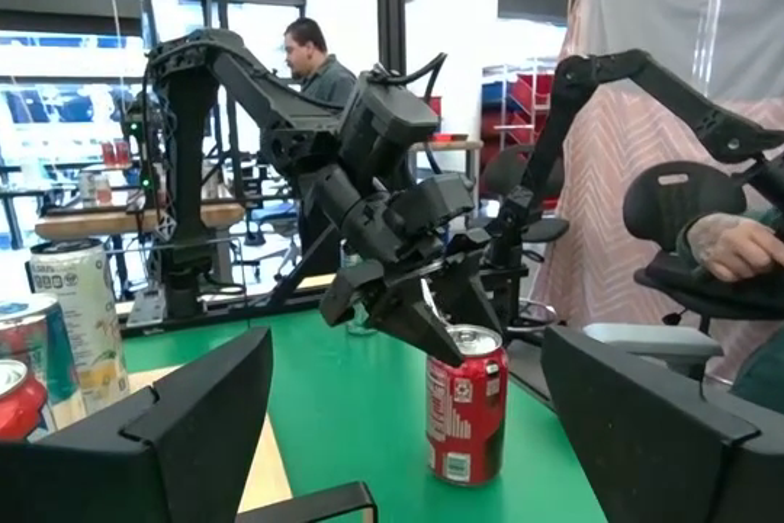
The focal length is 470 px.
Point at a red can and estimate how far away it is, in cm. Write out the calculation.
Position in the image: (468, 390)
Edge pixels: (466, 326), (466, 484)
Apparent size = 484 - 326 = 158 px
Actual size: about 13.3 cm
Depth = focal length * actual size / apparent size = 470 * 13.3 / 158 = 39.6 cm
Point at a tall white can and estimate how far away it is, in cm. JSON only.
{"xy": [71, 275], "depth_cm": 39.0}
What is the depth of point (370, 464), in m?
0.430
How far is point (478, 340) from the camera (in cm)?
38.6
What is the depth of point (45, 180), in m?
3.467
